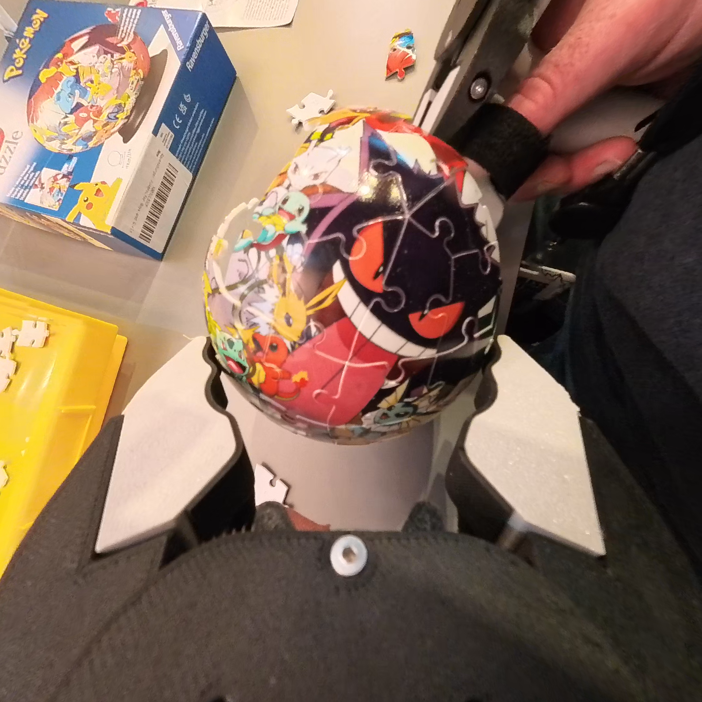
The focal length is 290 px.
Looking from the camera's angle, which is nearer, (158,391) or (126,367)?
(158,391)

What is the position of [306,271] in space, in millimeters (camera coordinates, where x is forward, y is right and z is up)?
(78, -12, 21)

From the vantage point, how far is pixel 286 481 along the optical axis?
208mm

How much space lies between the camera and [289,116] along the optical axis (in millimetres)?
258

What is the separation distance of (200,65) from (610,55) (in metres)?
0.28

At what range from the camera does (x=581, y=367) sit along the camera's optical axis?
183mm

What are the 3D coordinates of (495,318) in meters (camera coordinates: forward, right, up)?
(0.099, 0.049, 0.011)

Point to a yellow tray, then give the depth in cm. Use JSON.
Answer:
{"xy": [68, 380], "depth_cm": 20.0}

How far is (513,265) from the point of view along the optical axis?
7.83 inches

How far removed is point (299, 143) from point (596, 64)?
21.0cm

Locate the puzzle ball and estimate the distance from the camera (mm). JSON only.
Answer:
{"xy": [353, 273], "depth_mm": 77}

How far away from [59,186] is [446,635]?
0.35 meters

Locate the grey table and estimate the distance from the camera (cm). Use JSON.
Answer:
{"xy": [342, 49], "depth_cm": 25.6}

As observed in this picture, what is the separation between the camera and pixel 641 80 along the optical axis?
0.381 feet

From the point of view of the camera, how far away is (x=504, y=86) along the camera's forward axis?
12.8cm

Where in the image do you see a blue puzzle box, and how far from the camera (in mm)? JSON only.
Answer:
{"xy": [114, 114], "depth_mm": 232}

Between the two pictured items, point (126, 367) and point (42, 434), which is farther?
point (126, 367)

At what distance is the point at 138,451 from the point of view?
0.07 meters

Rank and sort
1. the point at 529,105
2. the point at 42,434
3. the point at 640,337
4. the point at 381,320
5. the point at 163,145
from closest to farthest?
1. the point at 381,320
2. the point at 529,105
3. the point at 640,337
4. the point at 42,434
5. the point at 163,145

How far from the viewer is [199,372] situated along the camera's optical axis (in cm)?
9.7

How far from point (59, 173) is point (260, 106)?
6.77 inches
